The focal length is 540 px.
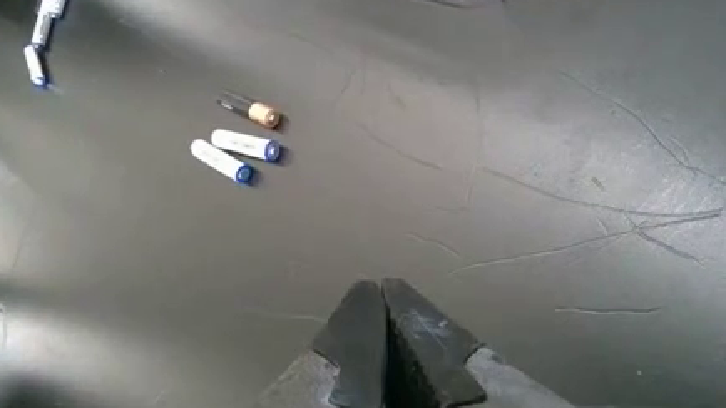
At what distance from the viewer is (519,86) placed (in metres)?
0.227

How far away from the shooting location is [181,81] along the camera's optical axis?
0.338 m

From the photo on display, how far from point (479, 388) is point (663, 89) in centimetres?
17.6

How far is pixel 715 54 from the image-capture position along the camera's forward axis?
0.195 meters

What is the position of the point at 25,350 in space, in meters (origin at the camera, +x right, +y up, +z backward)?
(-0.235, -0.102, -0.355)

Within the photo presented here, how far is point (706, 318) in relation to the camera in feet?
0.586

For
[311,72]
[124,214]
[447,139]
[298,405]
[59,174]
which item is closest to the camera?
[298,405]

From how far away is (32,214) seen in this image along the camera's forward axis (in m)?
0.390

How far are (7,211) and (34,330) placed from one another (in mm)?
114

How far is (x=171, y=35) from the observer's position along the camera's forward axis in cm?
35.4

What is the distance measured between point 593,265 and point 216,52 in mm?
244

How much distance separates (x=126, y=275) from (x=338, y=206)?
6.08 inches

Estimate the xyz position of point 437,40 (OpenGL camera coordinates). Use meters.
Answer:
(0.033, 0.074, -0.252)

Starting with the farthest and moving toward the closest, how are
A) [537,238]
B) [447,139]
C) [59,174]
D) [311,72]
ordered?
[59,174], [311,72], [447,139], [537,238]

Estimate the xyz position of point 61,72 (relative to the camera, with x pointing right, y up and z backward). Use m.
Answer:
(-0.244, 0.106, -0.418)

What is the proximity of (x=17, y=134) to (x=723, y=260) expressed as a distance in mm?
482

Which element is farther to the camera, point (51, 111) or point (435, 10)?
point (51, 111)

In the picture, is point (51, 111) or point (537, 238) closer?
point (537, 238)

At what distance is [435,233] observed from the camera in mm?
230

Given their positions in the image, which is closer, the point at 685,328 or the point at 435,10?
the point at 685,328

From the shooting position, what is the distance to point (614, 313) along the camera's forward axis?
191 mm

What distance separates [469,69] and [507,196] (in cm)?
6.1

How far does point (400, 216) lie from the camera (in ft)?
0.786
